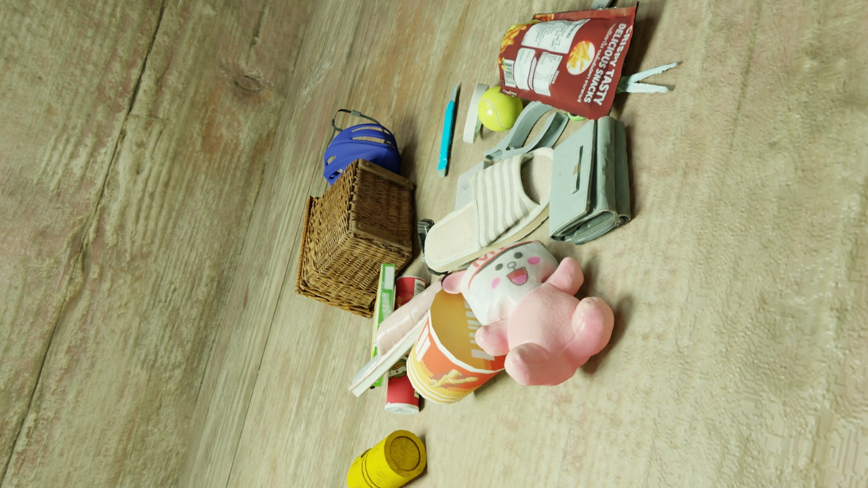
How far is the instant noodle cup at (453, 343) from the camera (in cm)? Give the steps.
Opposite edges: (435, 294), (493, 377)
Real size across the view ~ 12.9 cm
Apparent size = sqrt((493 - 435)**2 + (377 - 294)**2) = 101 px
Focal length ~ 620 px
Distance = focal length * real size / apparent size = 620 * 12.9 / 101 = 79.2 cm
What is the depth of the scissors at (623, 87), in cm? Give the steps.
Opposite edges: (566, 114), (679, 63)
Real size across the view ~ 14.4 cm
Apparent size = sqrt((679 - 566)**2 + (114 - 63)**2) = 124 px
Distance = focal length * real size / apparent size = 620 * 14.4 / 124 = 72.0 cm
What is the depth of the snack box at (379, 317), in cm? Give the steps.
Opposite edges: (392, 264), (372, 386)
Real size across the view ~ 20.7 cm
Apparent size = sqrt((392 - 372)**2 + (386 - 264)**2) = 124 px
Distance = focal length * real size / apparent size = 620 * 20.7 / 124 = 103.5 cm
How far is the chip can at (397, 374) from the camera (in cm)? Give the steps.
Opposite edges: (407, 276), (402, 414)
Real size across the view ~ 22.0 cm
Apparent size = sqrt((407 - 402)**2 + (414 - 276)**2) = 138 px
Distance = focal length * real size / apparent size = 620 * 22.0 / 138 = 98.8 cm
